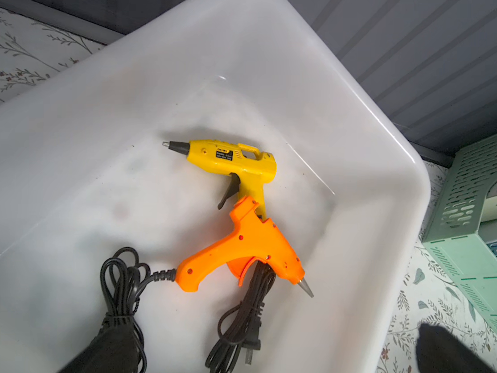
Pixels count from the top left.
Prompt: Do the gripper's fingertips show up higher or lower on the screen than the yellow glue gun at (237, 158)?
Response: In the picture, the gripper's fingertips appear lower than the yellow glue gun at (237, 158).

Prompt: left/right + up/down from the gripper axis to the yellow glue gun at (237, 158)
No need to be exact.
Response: You'd move 4 cm left and 5 cm down.

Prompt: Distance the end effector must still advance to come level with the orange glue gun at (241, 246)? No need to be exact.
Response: Approx. 17 cm.

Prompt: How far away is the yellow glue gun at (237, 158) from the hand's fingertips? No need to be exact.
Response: 26 cm away.

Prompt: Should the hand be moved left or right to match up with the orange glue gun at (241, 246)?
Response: Easy: left.

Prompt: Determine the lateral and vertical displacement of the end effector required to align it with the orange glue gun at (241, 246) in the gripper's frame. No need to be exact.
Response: Go 3 cm left and 11 cm down.

